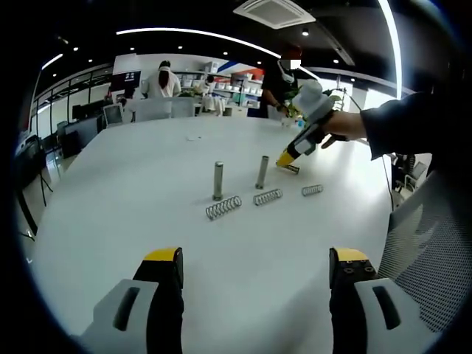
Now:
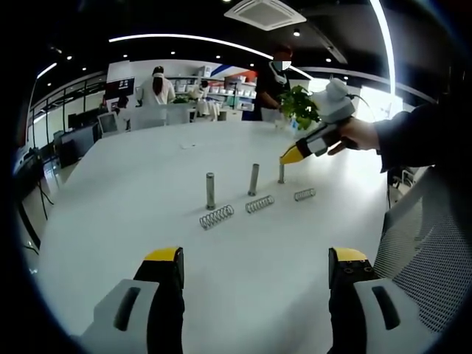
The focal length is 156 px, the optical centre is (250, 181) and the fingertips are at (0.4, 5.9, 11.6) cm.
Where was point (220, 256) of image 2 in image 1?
[226, 248]
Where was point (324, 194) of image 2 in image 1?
[331, 191]
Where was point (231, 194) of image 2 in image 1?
[240, 185]
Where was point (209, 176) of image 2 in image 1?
[218, 165]
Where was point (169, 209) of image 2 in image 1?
[173, 199]
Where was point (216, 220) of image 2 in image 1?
[223, 212]
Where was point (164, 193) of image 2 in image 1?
[168, 183]
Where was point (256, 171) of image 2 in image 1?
[265, 163]
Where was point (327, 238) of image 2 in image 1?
[333, 235]
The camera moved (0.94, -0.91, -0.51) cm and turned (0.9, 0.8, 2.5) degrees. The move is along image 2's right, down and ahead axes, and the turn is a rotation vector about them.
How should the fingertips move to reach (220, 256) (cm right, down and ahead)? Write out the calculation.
Same point in image 1: (226, 248)
Lens distortion: small
Without the rotation = (226, 248) rotated by (-0.9, -0.8, -2.5) degrees = (227, 252)
Disparity in x = 227 − 220 = 7 px, too small to triangulate
Depth by eye ≈ 16.0 cm
Right of the camera ≈ -3.4 cm
Down from the camera ≈ 8.5 cm
Offset = (right, down, depth) − fingertips = (-3.4, 8.5, 16.0) − (0.4, 5.9, 11.6) = (-3.8, 2.6, 4.4) cm
Between the fingers? no
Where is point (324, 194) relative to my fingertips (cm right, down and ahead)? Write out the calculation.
Same point in image 1: (331, 191)
Lens distortion: small
Without the rotation = (331, 191) rotated by (-0.9, -0.8, -2.5) degrees = (329, 190)
Disparity in x = 329 − 324 = 5 px, too small to triangulate
Depth by eye ≈ 31.6 cm
Right of the camera ≈ 16.4 cm
Down from the camera ≈ 2.9 cm
Offset = (right, down, depth) − fingertips = (16.4, 2.9, 31.6) − (0.4, 5.9, 11.6) = (16.0, -3.0, 20.0) cm
Between the fingers? no
